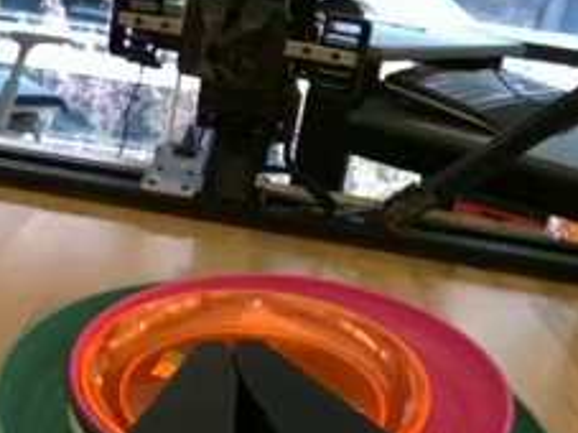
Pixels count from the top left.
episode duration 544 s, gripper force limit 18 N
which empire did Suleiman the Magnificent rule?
the Ottoman Empire
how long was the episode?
544 s
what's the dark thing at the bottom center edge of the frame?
the gripper's fingers
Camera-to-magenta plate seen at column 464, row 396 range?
0.385 meters
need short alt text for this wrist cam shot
Stacked colorful dishes on a wooden table
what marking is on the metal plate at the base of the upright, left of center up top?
a few small round holes
